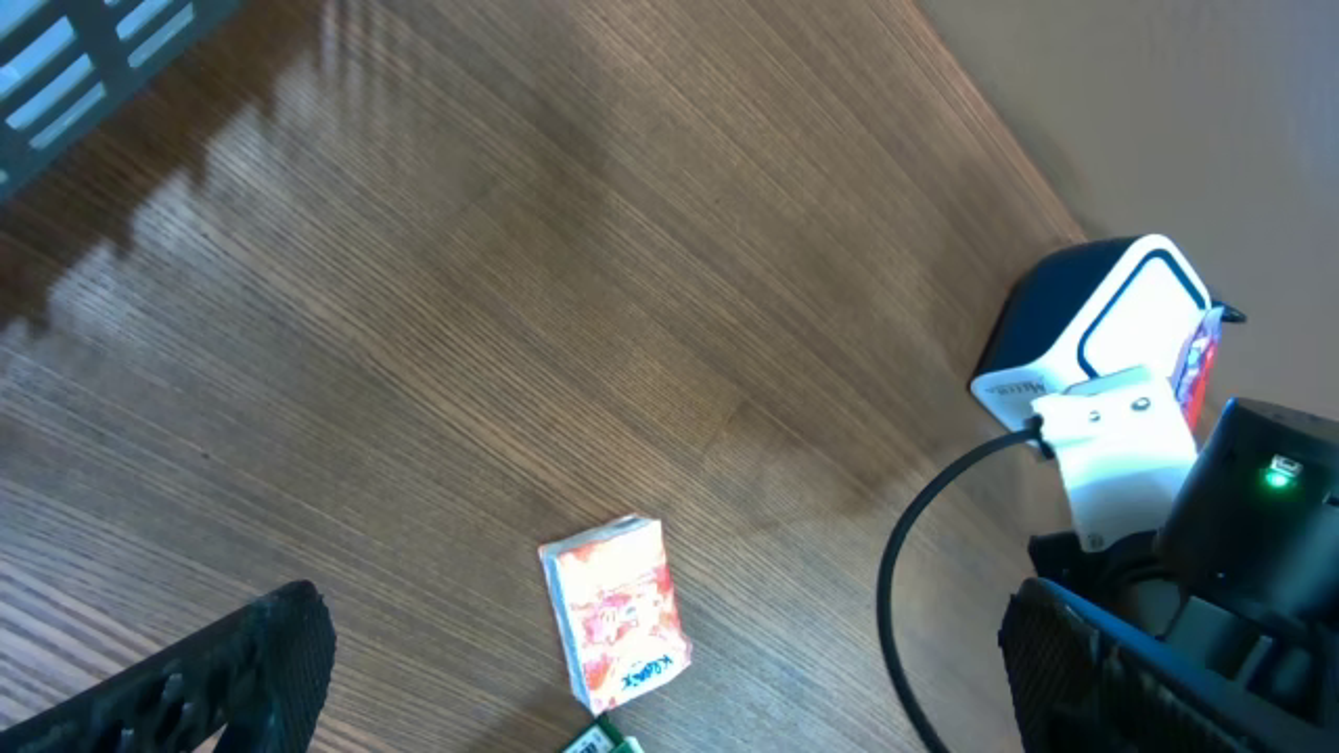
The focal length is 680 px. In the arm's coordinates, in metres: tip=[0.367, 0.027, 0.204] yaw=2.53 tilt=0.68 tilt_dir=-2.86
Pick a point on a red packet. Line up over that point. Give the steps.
Red packet: at (607, 567)
Where the gripper would land: (437, 482)
Offset right in the picture ≈ 0.067 m
Offset up in the picture ≈ -0.036 m
Picture right, in the arm's axes = (cos(yaw), sin(yaw)) = (cos(2.53), sin(2.53)) = (-0.819, 0.574)
Picture up, in the arm's axes = (-sin(yaw), cos(yaw)) = (-0.574, -0.819)
Move = offset right × picture right + offset up × picture up = 0.067 × (-0.819, 0.574) + (-0.036) × (-0.574, -0.819) = (-0.034, 0.068) m
Target = tip + move = (0.367, 0.027) + (-0.034, 0.068) = (0.333, 0.095) m
Length of the move = √((-0.034)² + 0.068²) = 0.076 m
Lined up before the move (within 0.02 m)? 0.076 ≥ 0.02, so no
